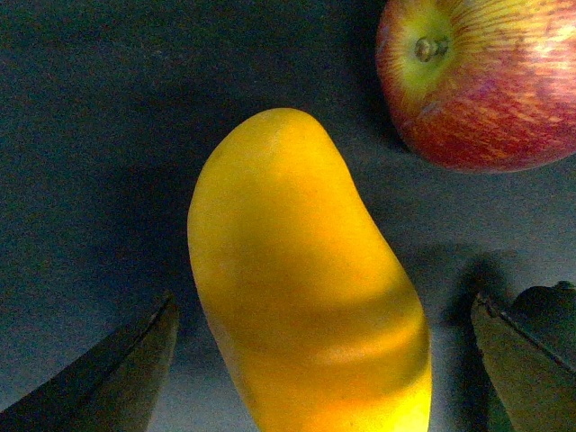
From the fingertips, the distance to the red apple at x=486, y=81 comes to 7.0 cm.
From the fingertips, the distance to the yellow mango at x=306, y=288 comes to 1.7 cm.
